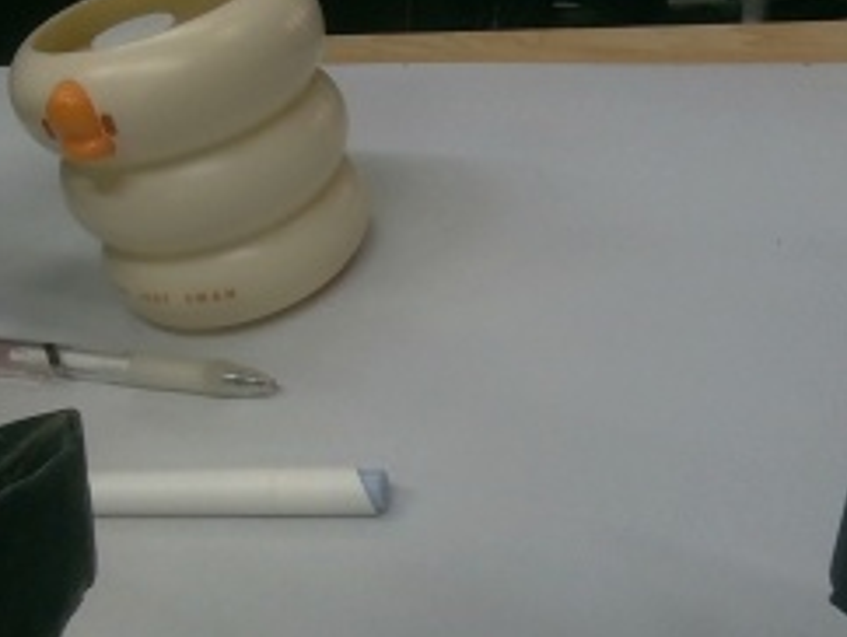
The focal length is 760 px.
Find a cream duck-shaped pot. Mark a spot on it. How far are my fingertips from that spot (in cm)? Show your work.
Where the fingertips would meet: pixel (443, 456), depth ≈ 11.2 cm
Cream duck-shaped pot: pixel (190, 120), depth ≈ 21.6 cm
Forward = object depth − fingertip depth = 21.6 − 11.2 = 10.4 cm
Right of the fingertips ≈ -6.4 cm
Down from the fingertips ≈ -8.8 cm
Straight-line distance = √(forward² + right² + down²) = √(10.4² + (-6.4)² + (-8.8)²) = 15.1 cm
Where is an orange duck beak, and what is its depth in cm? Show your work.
Pixel: (82, 127)
Edge pixels: (49, 98), (106, 155)
Size in the image = √((106 − 49)² + (155 − 98)²) = 81 px
Actual size ≈ 2.1 cm
Distance = focal length × actual size ÷ size in the image = 760 × 2.1 ÷ 81 = 19.7 cm
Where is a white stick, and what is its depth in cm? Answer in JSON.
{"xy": [337, 491], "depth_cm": 19.6}
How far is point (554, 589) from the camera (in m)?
0.17
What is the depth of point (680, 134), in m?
0.30
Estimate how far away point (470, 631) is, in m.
0.17
